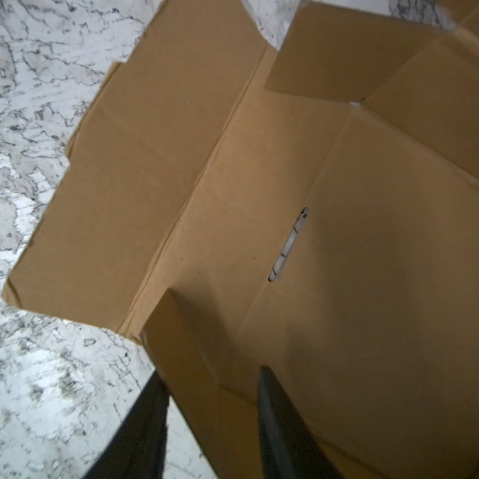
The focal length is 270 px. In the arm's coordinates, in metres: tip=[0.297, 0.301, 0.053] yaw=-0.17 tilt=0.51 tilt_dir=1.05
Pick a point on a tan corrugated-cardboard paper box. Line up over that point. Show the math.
Tan corrugated-cardboard paper box: at (427, 326)
Where the gripper would land: (203, 344)
Error right in the image ≈ 0.119 m
Error up in the image ≈ 0.006 m
Image right, in the arm's axes = (cos(yaw), sin(yaw)) = (cos(-0.17), sin(-0.17)) = (0.986, -0.169)
Image up, in the arm's axes = (-sin(yaw), cos(yaw)) = (0.169, 0.986)
Move = error right × image right + error up × image up = 0.119 × (0.986, -0.169) + 0.006 × (0.169, 0.986) = (0.118, -0.014) m
Target = tip + move = (0.297, 0.301) + (0.118, -0.014) = (0.415, 0.287) m
Length of the move = √(0.118² + (-0.014)²) = 0.119 m
Lined up already (within 0.02 m)? 0.119 ≥ 0.02, so no
